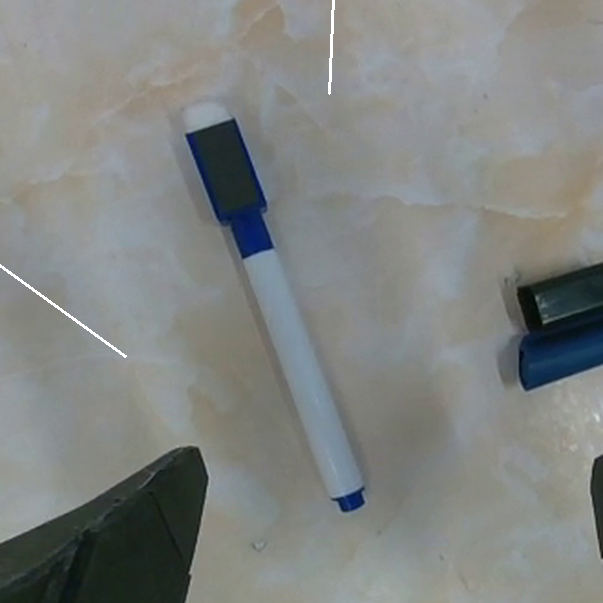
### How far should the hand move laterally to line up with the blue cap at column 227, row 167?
4.3 centimetres to the left

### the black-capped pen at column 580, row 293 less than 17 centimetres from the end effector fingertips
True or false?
true

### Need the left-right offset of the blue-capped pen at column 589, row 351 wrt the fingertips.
5.0 centimetres to the right

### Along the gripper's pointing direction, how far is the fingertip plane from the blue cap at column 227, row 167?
7.1 centimetres

